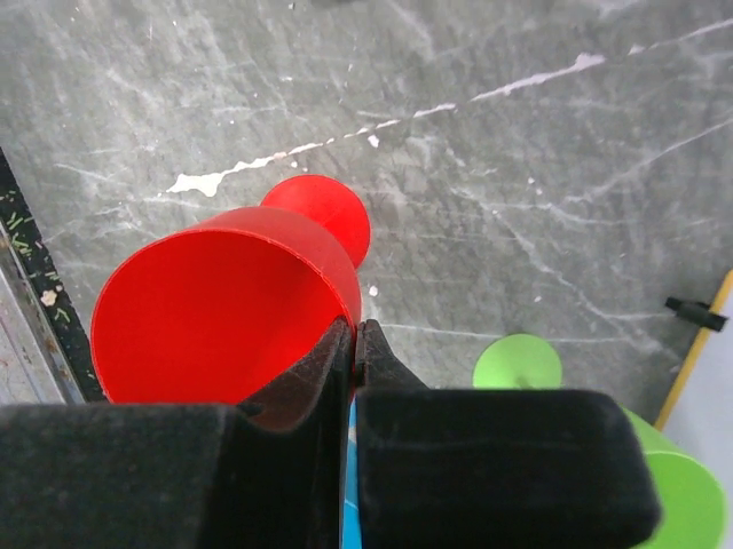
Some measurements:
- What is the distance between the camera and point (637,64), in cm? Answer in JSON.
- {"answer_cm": 32.3}
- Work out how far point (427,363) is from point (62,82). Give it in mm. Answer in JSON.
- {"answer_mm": 333}
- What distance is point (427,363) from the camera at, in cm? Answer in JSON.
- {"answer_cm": 36.3}
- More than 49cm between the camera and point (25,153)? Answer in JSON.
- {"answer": false}
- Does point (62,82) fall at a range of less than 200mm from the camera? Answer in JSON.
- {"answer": false}
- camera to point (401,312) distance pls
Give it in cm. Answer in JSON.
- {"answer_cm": 35.3}
